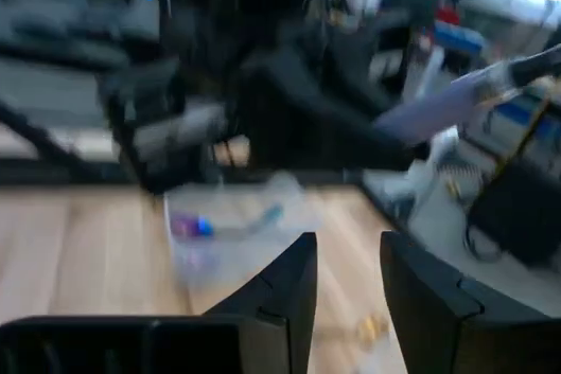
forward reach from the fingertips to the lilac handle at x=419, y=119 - 0.041 meters
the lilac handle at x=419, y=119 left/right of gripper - Right
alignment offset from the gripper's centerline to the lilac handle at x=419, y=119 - Right: 0.028 meters / up: 0.032 meters
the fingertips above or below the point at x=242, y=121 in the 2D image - Below
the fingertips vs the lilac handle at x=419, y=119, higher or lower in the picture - Lower
